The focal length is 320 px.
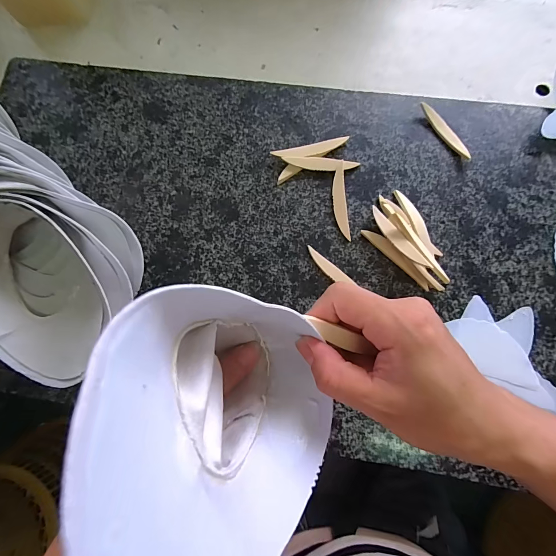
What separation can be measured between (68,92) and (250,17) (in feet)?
0.817

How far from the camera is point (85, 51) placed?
42.1cm

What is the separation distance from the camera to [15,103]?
0.383 meters

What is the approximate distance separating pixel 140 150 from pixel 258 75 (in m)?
0.173

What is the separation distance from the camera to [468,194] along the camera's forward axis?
0.332m

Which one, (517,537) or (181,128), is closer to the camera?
(181,128)

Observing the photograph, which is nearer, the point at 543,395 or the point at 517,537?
the point at 543,395

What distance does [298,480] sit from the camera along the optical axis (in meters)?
0.172

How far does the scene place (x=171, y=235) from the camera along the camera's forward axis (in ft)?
1.119

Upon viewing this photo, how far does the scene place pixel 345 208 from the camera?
0.332 m

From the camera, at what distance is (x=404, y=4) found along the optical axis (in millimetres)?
407

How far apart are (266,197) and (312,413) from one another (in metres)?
0.227

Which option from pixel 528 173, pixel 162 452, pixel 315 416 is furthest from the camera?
pixel 528 173

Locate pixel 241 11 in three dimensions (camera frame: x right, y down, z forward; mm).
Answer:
(-48, -351, 420)

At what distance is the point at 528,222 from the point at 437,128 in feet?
0.445

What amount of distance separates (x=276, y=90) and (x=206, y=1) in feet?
0.611

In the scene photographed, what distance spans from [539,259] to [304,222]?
0.235 meters

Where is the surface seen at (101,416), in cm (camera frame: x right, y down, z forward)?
(-4.6, 3.6, 8.3)

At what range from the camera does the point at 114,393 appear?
0.300 ft

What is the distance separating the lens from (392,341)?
6.46 inches

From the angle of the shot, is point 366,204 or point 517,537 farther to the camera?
point 517,537

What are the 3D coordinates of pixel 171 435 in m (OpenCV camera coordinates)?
(-0.039, 0.057, 0.116)

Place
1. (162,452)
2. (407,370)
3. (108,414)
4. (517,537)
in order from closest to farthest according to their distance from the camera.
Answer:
(108,414) → (162,452) → (407,370) → (517,537)
